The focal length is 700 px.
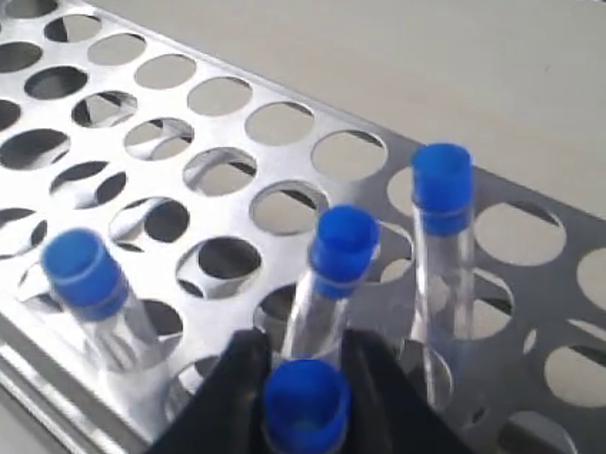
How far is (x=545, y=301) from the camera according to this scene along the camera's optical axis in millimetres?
153

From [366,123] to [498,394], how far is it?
0.308 feet

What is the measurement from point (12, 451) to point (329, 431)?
17.4cm

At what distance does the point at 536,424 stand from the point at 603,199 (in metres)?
0.201

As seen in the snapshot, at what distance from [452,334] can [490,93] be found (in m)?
0.251

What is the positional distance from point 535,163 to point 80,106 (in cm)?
20.6

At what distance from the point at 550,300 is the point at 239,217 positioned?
0.078 m

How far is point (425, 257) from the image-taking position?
0.144 metres

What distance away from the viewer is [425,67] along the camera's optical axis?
0.394m

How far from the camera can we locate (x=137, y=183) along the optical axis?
0.644 feet

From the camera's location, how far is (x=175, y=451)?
0.080 m

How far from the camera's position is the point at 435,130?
35.0 cm

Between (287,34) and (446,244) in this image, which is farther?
(287,34)

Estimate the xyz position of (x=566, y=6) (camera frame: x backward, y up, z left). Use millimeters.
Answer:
(-440, 140, -167)

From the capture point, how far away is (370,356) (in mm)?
106

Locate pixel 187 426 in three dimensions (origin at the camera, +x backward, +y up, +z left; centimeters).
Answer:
(-8.6, -2.4, 1.4)

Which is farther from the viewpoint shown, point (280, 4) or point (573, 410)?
point (280, 4)

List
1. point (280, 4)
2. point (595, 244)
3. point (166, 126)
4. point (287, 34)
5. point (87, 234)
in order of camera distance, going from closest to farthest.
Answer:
point (87, 234), point (595, 244), point (166, 126), point (287, 34), point (280, 4)

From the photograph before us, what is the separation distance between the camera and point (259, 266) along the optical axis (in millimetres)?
173

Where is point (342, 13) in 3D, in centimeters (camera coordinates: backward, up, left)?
(-44.8, 13.8, -2.5)

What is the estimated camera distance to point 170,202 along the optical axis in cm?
19.2

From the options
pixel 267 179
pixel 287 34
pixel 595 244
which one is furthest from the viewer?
pixel 287 34

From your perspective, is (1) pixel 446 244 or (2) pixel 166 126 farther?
(2) pixel 166 126
